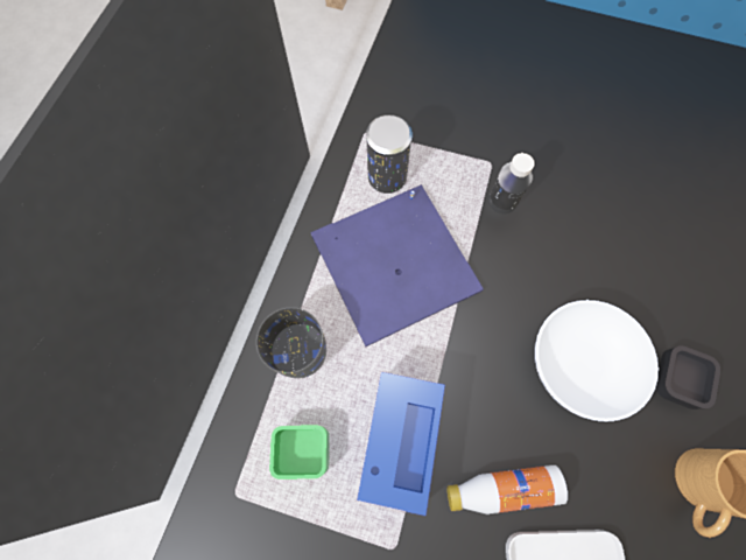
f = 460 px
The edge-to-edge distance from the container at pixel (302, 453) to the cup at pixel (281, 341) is 63 millimetres.
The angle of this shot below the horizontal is 71 degrees.
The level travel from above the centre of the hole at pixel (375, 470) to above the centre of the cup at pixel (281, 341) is 194 millimetres.
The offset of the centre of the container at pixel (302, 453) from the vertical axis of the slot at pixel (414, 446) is 149 millimetres.
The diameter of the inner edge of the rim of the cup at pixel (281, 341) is 85 millimetres.
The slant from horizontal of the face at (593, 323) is 42 degrees.
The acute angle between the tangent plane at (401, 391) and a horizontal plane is 0 degrees.
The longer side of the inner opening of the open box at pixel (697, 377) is 63 millimetres.
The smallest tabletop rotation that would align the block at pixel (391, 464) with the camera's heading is 12 degrees.
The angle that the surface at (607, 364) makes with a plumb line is 84 degrees.
